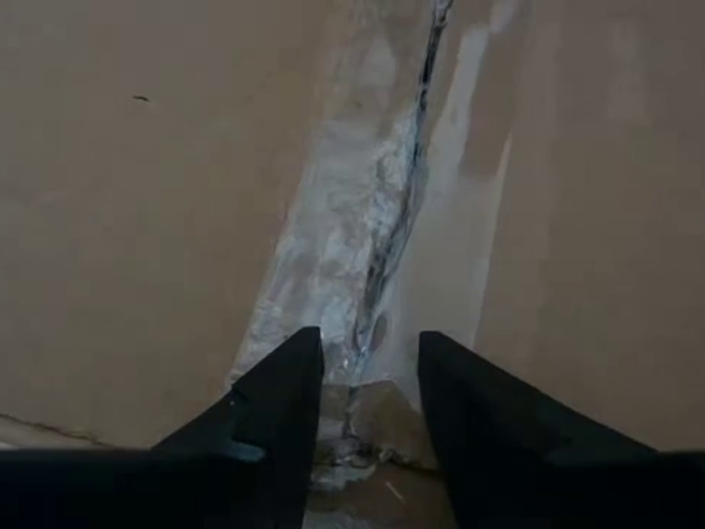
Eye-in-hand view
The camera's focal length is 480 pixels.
Find the depth of the surface at [425, 250]. Reply in plain English.
Answer: Looks like 13.0 cm.
Estimate the true distance between the surface at [555, 344] and the surface at [425, 250]. Reply in plain English.
Answer: 4.1 cm or so.
Report the point-to-point distance between the surface at [699, 241] and the surface at [451, 163]. Reply in plain English.
Answer: approx 7.2 cm
From where this photo was taken, how far away is the surface at [451, 163]? Reply in plain English.
Answer: It's about 14.0 cm away.
Say the depth of the surface at [699, 241]. Reply in plain English.
Answer: Roughly 13.7 cm from the viewpoint.
Hey, which is nearer the camera, the surface at [639, 53] or the surface at [555, 344]? Reply in plain English.
Answer: The surface at [555, 344] is closer.
